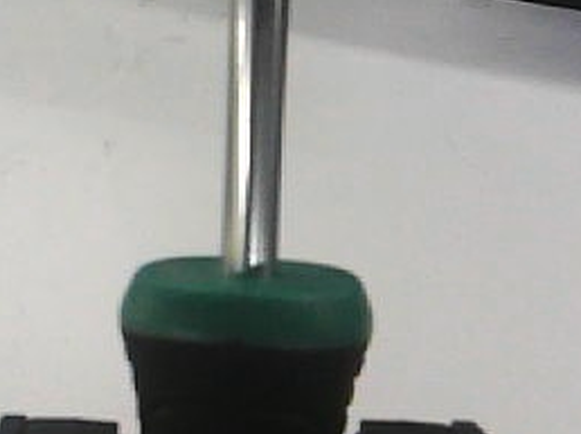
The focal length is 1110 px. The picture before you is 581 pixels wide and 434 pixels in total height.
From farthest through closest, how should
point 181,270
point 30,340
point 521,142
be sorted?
1. point 521,142
2. point 30,340
3. point 181,270

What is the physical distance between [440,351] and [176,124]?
0.673 ft

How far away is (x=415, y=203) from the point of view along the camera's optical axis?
601 millimetres

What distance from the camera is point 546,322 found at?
0.56 metres

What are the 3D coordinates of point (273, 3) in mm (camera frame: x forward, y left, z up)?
(117, 2, 22)

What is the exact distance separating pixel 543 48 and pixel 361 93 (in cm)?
11.2

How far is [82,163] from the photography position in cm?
62.6

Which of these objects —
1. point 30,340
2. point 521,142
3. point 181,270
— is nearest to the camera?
point 181,270

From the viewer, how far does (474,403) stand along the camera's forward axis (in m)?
0.53

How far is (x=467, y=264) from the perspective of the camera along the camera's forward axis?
22.72 inches

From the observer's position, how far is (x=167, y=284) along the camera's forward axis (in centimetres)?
10.5

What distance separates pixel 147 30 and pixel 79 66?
49 mm

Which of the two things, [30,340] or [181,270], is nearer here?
[181,270]

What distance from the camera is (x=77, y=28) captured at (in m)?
0.69

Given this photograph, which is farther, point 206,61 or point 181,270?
point 206,61

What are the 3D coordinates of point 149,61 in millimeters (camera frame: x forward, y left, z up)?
(673, 85, 94)

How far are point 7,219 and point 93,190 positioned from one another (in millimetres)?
49

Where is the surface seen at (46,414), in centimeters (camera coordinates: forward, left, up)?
(51.0, 11.2, -9.1)

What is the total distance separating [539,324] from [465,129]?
0.13 m

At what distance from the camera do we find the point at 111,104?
652 millimetres

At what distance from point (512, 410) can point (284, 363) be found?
1.472 ft

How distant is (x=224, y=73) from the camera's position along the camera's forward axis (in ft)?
2.14

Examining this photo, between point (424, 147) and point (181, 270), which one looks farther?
point (424, 147)
